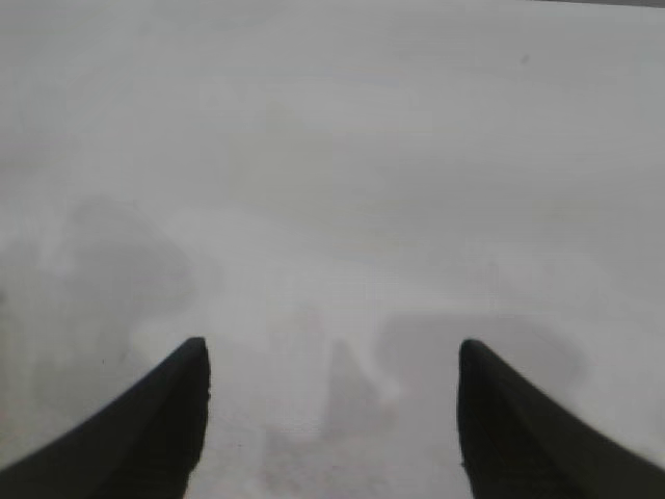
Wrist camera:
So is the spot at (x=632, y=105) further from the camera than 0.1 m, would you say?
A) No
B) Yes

B

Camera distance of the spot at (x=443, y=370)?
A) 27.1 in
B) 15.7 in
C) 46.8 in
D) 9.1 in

D

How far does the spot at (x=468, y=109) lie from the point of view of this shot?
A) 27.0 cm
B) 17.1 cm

A

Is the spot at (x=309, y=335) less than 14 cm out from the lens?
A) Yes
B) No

B

